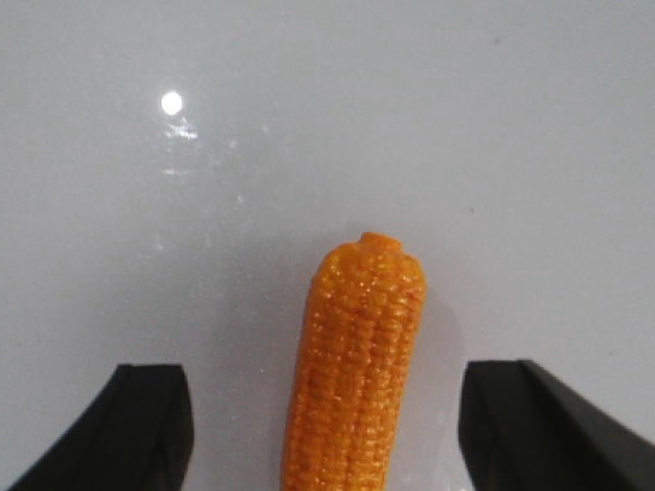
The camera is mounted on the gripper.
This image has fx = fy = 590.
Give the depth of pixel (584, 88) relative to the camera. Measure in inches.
10.9 inches
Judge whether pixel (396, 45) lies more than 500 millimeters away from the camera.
No
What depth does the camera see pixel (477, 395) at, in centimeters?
10.6 centimeters
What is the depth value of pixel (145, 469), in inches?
3.3 inches
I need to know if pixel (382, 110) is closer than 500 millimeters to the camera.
Yes
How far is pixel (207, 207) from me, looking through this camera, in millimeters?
284 millimeters
